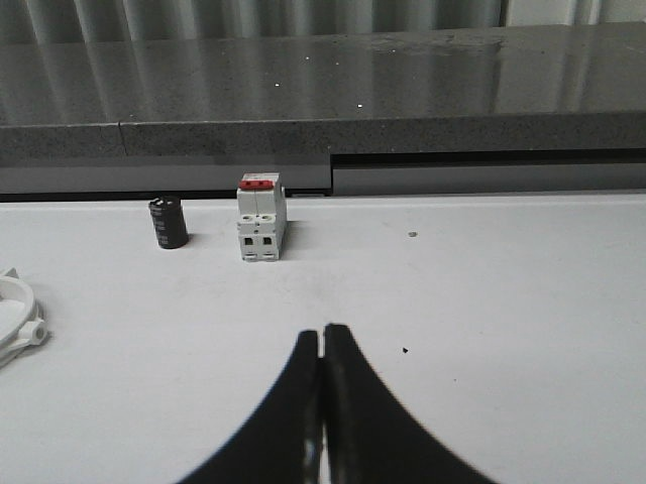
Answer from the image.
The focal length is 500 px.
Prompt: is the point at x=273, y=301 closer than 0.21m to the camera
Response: no

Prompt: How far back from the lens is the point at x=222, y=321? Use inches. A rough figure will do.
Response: 16in

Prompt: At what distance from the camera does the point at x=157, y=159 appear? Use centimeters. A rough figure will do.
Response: 57cm

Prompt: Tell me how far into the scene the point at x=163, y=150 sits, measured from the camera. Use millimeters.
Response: 553mm

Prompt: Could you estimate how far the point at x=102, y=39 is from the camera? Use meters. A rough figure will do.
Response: 1.06m

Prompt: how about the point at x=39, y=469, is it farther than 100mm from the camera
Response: yes

